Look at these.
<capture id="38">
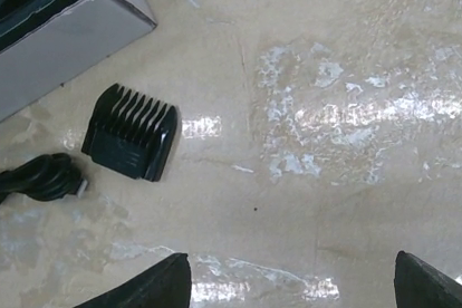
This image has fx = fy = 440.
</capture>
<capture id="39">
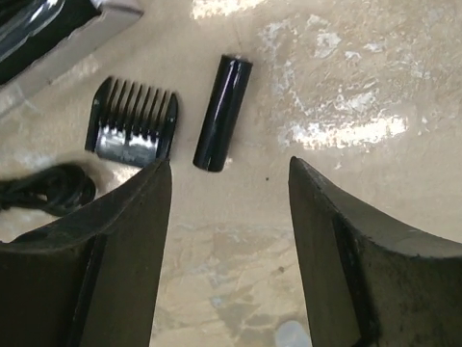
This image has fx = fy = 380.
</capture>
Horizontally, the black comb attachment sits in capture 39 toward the left.
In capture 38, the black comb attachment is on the left.
